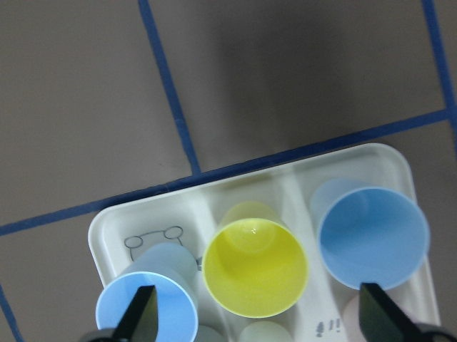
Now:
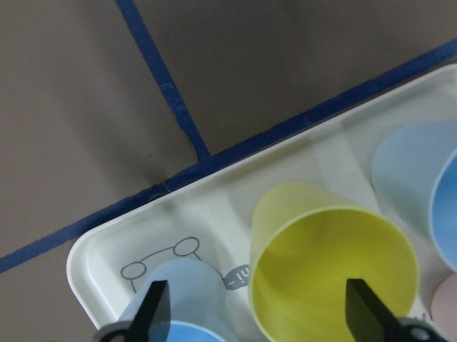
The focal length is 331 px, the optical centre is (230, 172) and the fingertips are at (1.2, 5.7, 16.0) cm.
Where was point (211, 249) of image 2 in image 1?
[190, 237]
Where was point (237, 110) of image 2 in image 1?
[223, 146]
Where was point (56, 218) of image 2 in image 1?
[88, 195]
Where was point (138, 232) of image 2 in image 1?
[141, 216]
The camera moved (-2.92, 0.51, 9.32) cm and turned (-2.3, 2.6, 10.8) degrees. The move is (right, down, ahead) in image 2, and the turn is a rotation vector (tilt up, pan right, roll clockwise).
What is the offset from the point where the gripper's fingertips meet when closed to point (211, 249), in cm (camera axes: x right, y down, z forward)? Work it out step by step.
In image 1: (190, 237)
Lens distortion: small
With the camera's turn undone = (190, 237) rotated by (2.3, -2.6, -10.8) degrees = (187, 231)
Disparity in x = 187 − 211 = -24 px
Pixels from centre = 187 − 230 = -43 px
Depth = (focal length × move right − pixels from centre × move ahead) ÷ disparity = (331 × (-2.92) − (-43) × 9.32) ÷ (-24) = (-966.52 − (-400.76)) ÷ (-24) = -565.76 ÷ (-24) = 23.6 cm
Right of the camera = (x − centre x) × depth ÷ focal length = (211 − 230) × 23.6 ÷ 331 = -1.4 cm
Down from the camera = (y − centre y) × depth ÷ focal length = (249 − 172) × 23.6 ÷ 331 = 5.5 cm
From the fingertips = (right, down, depth) − fingertips = (-1.4, 5.5, 23.6) − (1.2, 5.7, 16.0) = (-2.6, -0.2, 7.6) cm
Would the fingertips close on that exact spot? no
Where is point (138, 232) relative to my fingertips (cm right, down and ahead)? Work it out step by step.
In image 1: (141, 216)
Lens distortion: small
With the camera's turn undone = (141, 216) rotated by (2.3, -2.6, -10.8) degrees = (134, 220)
Disparity in y = 220 − 232 = -12 px
Pixels from centre = 220 − 172 = 48 px
Depth = (focal length × move down − pixels from centre × move ahead) ÷ disparity = (331 × 0.51 − 48 × 9.32) ÷ (-12) = (168.81 − 447.36) ÷ (-12) = -278.55 ÷ (-12) = 23.2 cm
Right of the camera = (x − centre x) × depth ÷ focal length = (138 − 230) × 23.2 ÷ 331 = -6.4 cm
Down from the camera = (y − centre y) × depth ÷ focal length = (232 − 172) × 23.2 ÷ 331 = 4.2 cm
From the fingertips = (right, down, depth) − fingertips = (-6.4, 4.2, 23.2) − (1.2, 5.7, 16.0) = (-7.6, -1.5, 7.2) cm
Would the fingertips close on that exact spot? no
